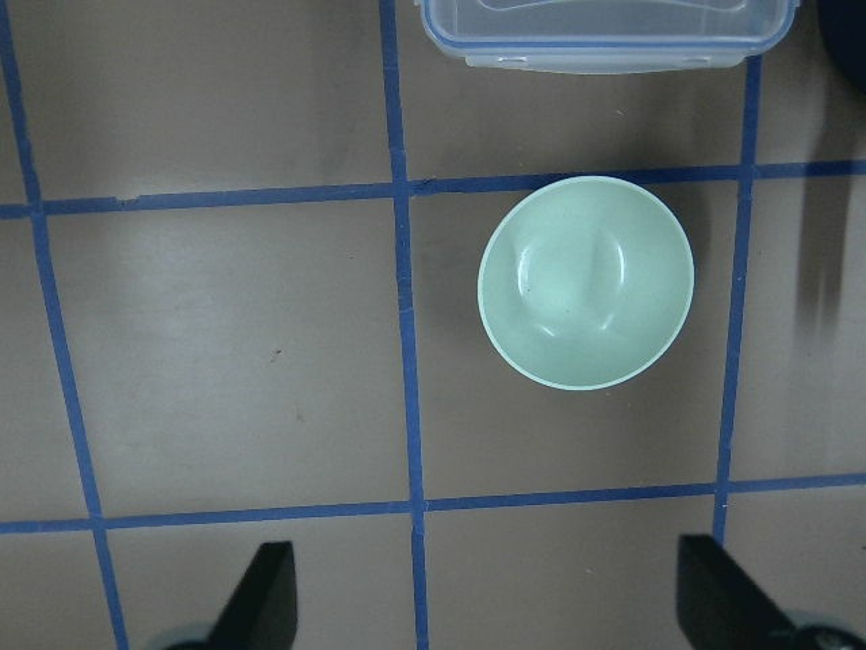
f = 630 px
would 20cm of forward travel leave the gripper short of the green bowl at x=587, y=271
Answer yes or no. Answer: Yes
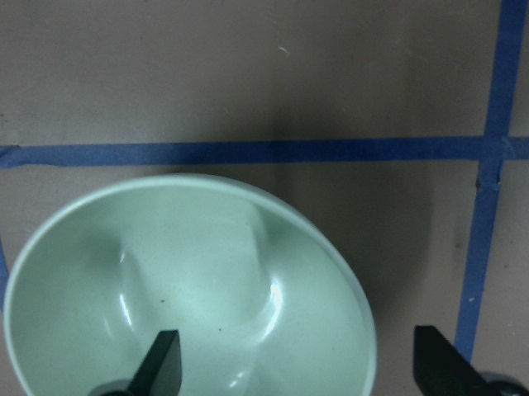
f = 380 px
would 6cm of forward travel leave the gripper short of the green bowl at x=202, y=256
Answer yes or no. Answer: No
